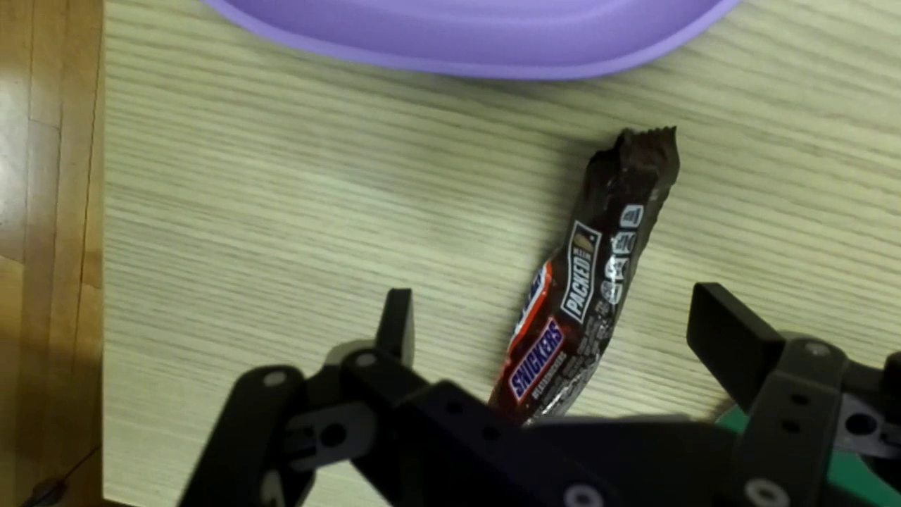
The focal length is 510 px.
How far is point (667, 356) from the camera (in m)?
0.21
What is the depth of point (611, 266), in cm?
15.8
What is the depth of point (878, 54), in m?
0.16
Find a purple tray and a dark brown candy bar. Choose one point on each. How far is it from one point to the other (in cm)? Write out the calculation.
Purple tray: at (508, 39), depth ≈ 16.0 cm
Dark brown candy bar: at (583, 279), depth ≈ 17.0 cm
Offset across the image ≈ 8.0 cm
Depth offset = 17.0 − 16.0 = 1.0 cm
Straight-line distance = √(offset across the image² + depth offset²) = √(8.0² + 1.0²) = 8.1 cm
